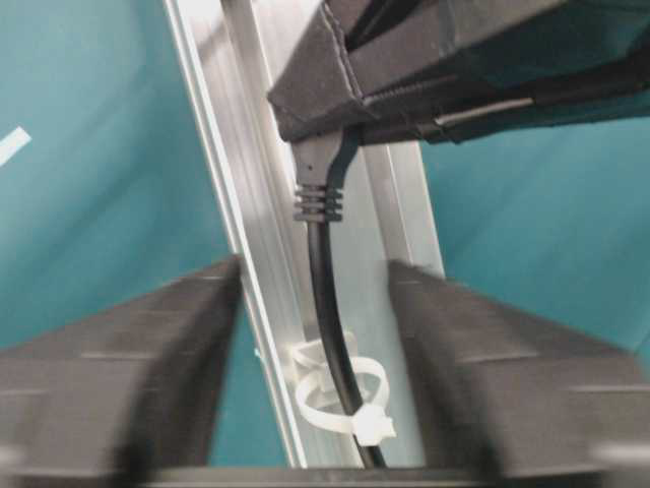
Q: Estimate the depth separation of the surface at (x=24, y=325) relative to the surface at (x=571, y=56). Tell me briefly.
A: 101 mm behind.
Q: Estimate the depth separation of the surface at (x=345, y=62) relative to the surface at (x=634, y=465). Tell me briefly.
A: 42 mm behind.
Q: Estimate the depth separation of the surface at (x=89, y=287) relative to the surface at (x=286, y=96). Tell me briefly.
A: 60 mm behind.
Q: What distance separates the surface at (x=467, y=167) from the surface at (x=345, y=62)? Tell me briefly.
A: Best guess: 125 mm.
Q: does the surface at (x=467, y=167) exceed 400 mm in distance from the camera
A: no
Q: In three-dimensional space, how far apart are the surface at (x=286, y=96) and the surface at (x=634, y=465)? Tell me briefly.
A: My estimate is 97 mm.
